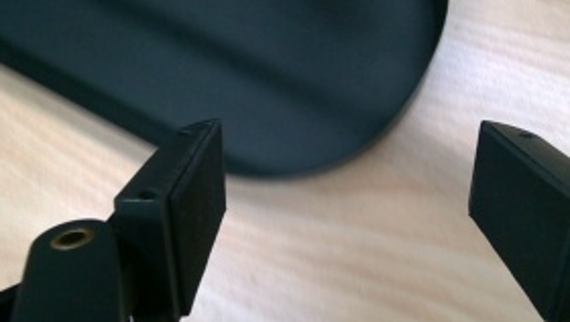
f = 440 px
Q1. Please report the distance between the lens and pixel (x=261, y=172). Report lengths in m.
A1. Close to 0.206 m.

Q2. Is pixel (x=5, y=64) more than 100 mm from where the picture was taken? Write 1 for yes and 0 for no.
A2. 1

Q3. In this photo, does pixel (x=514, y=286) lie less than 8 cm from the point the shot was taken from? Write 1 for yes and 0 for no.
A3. 0

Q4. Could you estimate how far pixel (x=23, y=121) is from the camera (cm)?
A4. Approximately 23.4 cm.

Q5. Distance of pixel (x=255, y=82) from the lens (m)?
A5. It's roughly 0.211 m from the lens.

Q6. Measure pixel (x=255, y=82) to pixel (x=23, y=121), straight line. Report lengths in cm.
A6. Around 12.3 cm, point to point.

